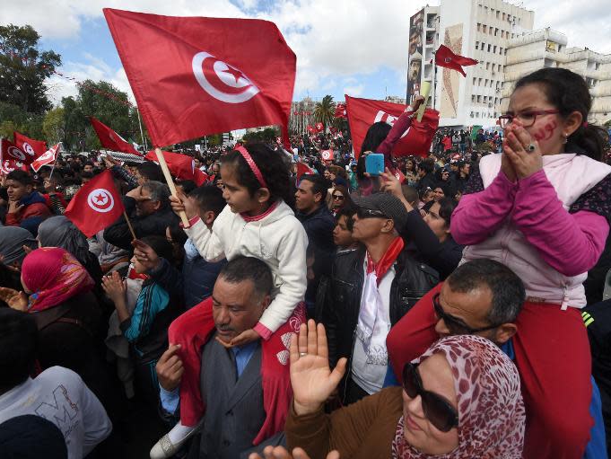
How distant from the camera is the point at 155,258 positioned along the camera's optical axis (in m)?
2.68

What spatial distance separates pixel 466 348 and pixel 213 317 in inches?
57.7

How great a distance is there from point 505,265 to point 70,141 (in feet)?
151

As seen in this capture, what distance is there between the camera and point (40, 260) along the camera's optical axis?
2.38m

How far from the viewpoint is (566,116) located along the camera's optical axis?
4.67 feet

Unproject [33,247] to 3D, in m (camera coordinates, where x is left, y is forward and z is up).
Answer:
(2.84, 3.69, -0.19)

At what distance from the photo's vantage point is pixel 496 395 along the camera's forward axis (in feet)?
3.65

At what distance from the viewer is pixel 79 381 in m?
1.98

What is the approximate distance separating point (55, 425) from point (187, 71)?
2241mm

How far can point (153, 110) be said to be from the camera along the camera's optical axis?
95.2 inches

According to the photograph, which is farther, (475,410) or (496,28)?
(496,28)

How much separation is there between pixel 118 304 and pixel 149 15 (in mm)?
2121

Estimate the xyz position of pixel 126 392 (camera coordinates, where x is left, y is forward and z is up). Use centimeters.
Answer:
(158, 308, -143)

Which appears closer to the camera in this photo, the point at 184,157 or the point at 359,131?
the point at 359,131

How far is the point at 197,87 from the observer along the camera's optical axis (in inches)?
99.6

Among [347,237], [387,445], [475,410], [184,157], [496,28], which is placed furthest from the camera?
[496,28]

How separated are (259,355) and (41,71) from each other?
2206 inches

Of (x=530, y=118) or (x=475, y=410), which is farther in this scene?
(x=530, y=118)

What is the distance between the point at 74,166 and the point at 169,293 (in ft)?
45.5

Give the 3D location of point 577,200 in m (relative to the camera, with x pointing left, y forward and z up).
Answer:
(-1.12, 1.39, 0.12)

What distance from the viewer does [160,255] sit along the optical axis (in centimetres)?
310

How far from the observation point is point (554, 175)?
55.7 inches

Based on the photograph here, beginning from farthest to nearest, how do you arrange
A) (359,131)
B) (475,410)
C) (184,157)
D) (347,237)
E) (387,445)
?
(184,157) > (359,131) > (347,237) > (387,445) > (475,410)
